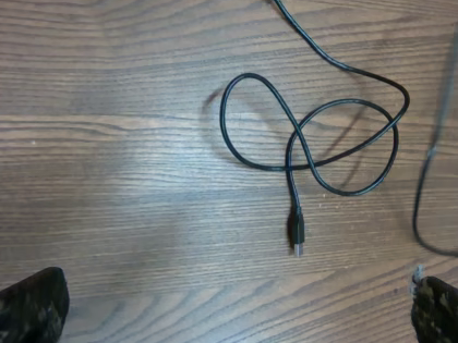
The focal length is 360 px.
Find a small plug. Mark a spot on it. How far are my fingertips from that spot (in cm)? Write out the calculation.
Where the fingertips would meet: pixel (241, 290), depth ~ 9.5 cm
Small plug: pixel (296, 215), depth ~ 35.4 cm
Ahead = object depth - fingertip depth = 35.4 - 9.5 = 25.9 cm
Right of the fingertips ~ 5.1 cm
Down from the fingertips ~ 1.6 cm
Straight-line distance = sqrt(ahead**2 + right**2 + down**2) = sqrt(25.9**2 + 5.1**2 + 1.6**2) = 26.4 cm
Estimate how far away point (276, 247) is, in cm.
35.2
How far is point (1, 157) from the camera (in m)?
0.285
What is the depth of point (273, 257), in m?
0.350
